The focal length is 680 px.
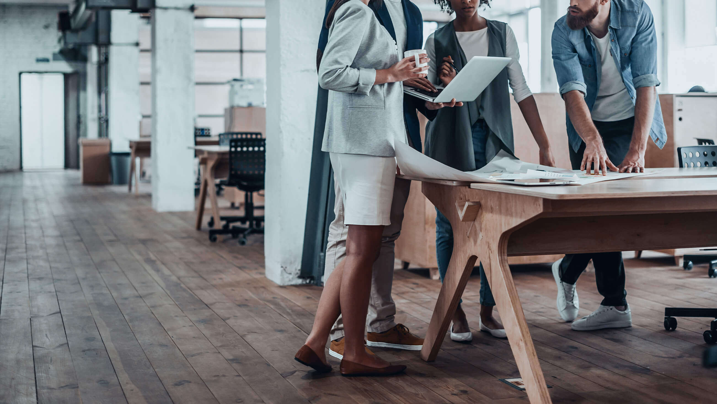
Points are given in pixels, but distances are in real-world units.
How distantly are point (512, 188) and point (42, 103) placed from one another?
54.3 feet

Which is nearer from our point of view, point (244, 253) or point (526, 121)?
point (526, 121)

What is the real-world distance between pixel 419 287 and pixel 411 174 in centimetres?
165

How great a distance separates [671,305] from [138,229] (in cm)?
440

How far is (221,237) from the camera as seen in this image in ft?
18.4

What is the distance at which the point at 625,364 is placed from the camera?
231cm

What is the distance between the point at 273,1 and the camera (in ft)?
12.2

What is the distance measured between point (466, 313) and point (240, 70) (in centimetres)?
1109

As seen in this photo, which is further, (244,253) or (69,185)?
(69,185)

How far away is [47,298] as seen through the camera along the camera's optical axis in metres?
3.34

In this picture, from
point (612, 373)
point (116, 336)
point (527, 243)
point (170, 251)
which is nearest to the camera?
point (527, 243)

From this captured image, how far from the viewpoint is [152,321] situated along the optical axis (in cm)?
290

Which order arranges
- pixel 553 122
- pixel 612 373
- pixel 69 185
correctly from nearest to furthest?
pixel 612 373 < pixel 553 122 < pixel 69 185

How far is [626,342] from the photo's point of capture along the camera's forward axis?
2.59 m

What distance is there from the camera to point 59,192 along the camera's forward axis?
9.83 meters

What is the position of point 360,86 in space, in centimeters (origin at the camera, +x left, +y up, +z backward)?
(-1, 33, -195)

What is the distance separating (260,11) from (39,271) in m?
9.55

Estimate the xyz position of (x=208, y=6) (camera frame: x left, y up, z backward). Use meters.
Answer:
(2.81, 3.66, -12.66)

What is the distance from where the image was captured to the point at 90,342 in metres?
2.58

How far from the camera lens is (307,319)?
2967 mm

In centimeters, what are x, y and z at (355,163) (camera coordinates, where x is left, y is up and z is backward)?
(1, 12, -205)

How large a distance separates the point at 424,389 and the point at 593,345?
0.85 m

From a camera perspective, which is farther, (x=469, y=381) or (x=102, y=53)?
(x=102, y=53)
